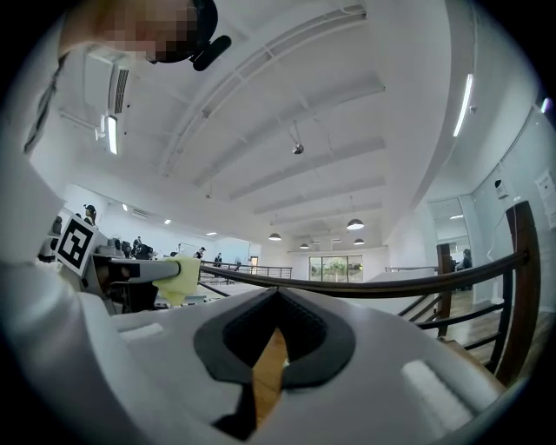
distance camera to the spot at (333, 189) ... 417.9 cm.
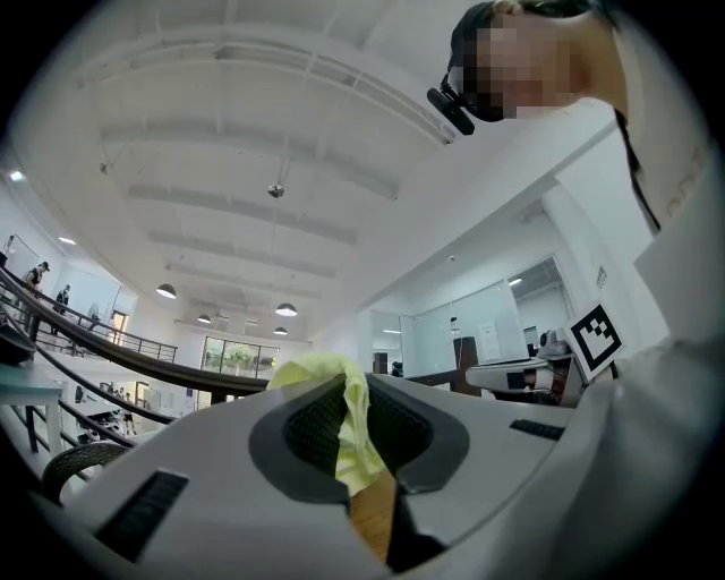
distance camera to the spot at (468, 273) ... 330.6 cm.
